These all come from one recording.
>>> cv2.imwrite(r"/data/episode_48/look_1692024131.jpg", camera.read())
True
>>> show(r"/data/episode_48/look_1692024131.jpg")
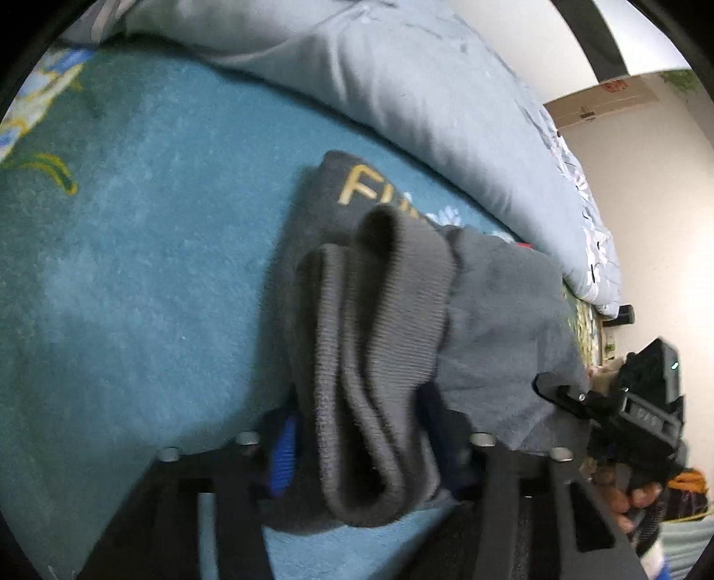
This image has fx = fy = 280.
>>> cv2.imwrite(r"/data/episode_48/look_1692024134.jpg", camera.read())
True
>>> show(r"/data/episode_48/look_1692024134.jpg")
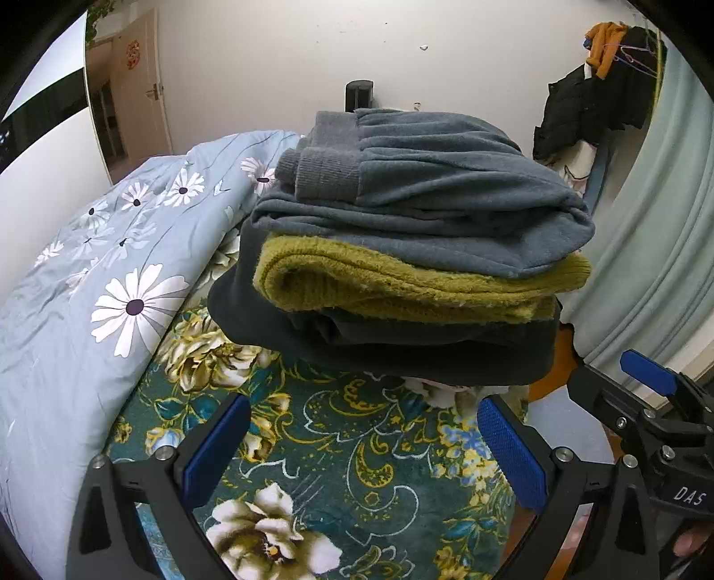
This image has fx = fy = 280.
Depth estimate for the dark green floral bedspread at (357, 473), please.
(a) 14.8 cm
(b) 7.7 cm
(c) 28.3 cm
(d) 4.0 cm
c
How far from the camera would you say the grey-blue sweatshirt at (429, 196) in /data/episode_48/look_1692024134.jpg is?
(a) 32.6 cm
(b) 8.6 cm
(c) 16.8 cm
c
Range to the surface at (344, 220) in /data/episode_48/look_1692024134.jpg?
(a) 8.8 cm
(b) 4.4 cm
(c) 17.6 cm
c
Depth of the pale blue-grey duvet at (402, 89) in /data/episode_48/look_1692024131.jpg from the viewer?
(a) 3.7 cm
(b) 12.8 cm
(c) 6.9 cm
b
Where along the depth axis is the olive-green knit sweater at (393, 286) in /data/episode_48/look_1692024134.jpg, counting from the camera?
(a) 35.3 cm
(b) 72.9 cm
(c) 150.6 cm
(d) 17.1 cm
d
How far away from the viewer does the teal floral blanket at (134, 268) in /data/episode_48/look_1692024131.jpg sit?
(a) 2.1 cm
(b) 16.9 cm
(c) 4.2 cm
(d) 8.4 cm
d
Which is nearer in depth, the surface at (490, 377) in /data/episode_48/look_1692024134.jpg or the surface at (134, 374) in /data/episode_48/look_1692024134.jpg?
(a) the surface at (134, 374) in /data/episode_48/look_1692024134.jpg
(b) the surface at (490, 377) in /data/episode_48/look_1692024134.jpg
b
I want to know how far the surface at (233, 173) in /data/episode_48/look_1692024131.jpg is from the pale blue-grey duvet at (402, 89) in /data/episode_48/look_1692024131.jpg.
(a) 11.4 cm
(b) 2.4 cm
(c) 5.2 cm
a
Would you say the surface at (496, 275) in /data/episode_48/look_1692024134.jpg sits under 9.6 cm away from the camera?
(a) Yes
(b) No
b
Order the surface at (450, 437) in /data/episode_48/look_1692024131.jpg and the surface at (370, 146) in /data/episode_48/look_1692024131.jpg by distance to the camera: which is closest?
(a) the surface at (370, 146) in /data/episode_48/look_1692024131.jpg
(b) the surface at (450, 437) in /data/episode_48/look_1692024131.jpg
b
